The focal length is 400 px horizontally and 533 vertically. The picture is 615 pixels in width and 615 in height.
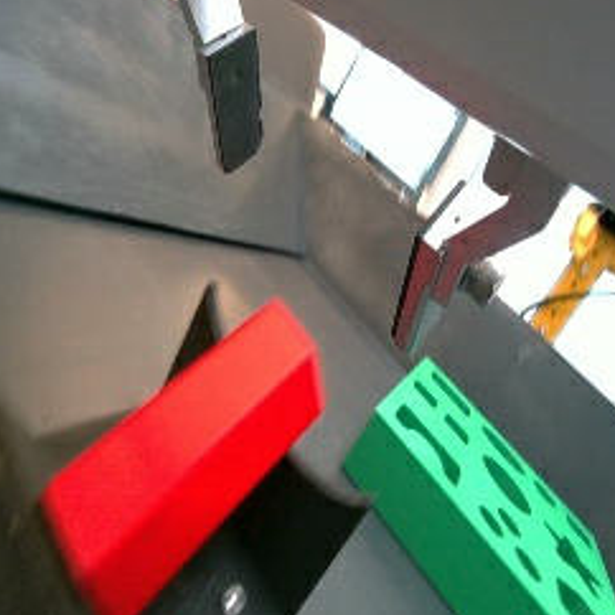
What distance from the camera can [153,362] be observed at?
10.53 inches

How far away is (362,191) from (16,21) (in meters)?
0.462

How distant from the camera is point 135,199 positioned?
37.2 centimetres

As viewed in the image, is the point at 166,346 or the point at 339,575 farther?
the point at 166,346

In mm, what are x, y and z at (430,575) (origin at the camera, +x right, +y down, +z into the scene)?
(92, 150, 296)

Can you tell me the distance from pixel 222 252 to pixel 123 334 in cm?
20.9

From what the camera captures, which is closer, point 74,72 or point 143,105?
point 74,72

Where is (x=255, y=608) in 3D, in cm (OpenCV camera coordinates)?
(-2.5, 10.7, 18.7)

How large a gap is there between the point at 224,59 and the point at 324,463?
0.794 feet

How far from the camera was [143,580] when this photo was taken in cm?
13.1

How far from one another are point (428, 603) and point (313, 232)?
1.512 ft

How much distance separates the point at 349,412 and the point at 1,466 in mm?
307

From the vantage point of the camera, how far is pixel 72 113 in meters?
0.324

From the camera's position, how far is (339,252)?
25.17 inches

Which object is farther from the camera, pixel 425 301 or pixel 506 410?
pixel 506 410

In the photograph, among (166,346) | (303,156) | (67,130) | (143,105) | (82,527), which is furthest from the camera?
(303,156)

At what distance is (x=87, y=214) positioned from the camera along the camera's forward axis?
33.6 centimetres

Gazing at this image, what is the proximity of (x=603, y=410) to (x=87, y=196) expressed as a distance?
59.6 centimetres

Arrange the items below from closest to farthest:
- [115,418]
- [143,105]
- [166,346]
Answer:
[115,418] → [166,346] → [143,105]

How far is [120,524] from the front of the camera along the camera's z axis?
0.124 metres

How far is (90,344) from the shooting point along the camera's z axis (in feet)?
0.793

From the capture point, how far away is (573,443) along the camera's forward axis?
0.500 metres

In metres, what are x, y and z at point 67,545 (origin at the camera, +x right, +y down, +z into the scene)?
(-0.074, 0.055, 0.119)
